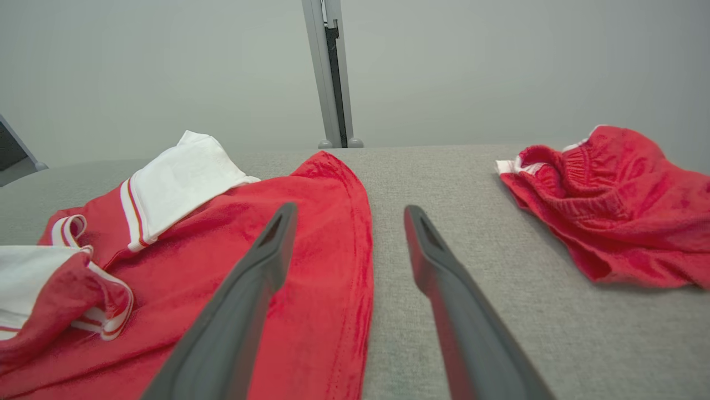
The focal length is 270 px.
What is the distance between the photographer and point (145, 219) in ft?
0.735

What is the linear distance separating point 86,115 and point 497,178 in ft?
3.279

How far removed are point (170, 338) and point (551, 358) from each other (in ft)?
0.708

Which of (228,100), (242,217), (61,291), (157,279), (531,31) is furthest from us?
(228,100)

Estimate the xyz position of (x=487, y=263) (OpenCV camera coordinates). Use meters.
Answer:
(0.095, 0.048, 0.190)

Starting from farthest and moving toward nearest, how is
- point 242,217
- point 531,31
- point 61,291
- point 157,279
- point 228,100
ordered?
point 228,100, point 531,31, point 242,217, point 157,279, point 61,291

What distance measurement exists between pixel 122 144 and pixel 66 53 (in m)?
0.246

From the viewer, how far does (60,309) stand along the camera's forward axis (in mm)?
148

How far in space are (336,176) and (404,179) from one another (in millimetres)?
73

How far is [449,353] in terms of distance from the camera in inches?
2.56

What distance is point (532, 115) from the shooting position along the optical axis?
0.600 metres

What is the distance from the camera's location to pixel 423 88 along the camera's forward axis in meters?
0.598

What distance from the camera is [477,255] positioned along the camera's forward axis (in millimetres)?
197

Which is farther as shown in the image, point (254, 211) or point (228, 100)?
point (228, 100)

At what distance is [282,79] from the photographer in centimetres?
61.5

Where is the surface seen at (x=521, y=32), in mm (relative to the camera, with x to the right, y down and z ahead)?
(327, -317, 515)

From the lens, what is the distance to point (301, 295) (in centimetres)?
17.4

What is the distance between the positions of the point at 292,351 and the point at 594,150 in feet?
0.860

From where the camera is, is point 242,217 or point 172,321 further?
point 242,217

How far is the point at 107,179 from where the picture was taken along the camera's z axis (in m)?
0.383

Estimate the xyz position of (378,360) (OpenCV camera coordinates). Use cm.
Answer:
(1.4, 9.0, 14.7)

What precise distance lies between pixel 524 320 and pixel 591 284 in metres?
0.058
